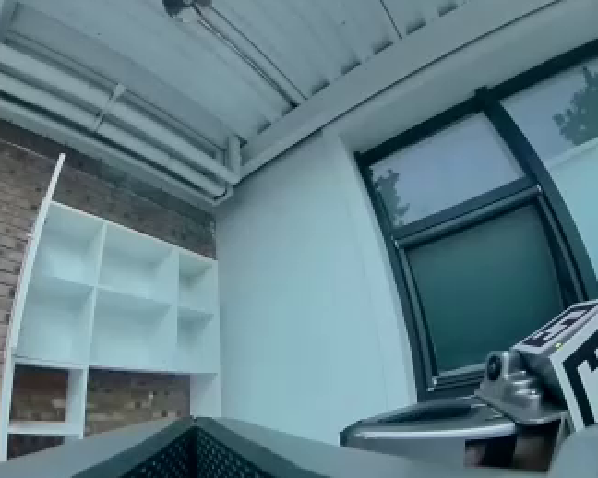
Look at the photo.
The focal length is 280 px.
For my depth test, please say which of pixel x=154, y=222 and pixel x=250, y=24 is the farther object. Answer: pixel x=154, y=222
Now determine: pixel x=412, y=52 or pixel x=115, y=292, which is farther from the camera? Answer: pixel x=412, y=52
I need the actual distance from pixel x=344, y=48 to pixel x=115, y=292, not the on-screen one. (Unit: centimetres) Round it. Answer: 190
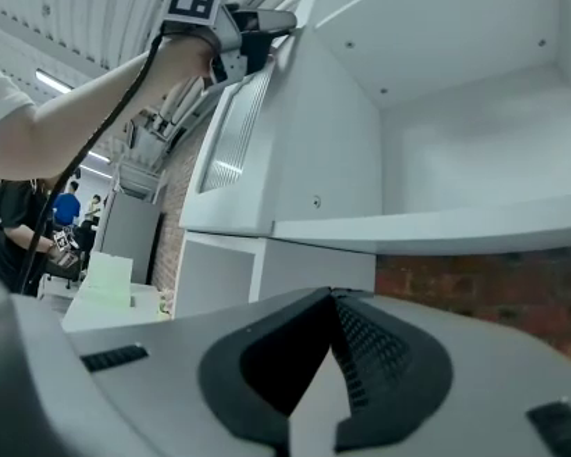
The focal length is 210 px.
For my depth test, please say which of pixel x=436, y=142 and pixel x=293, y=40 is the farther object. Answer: pixel x=436, y=142
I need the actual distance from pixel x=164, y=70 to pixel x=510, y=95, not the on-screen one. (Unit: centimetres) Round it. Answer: 55
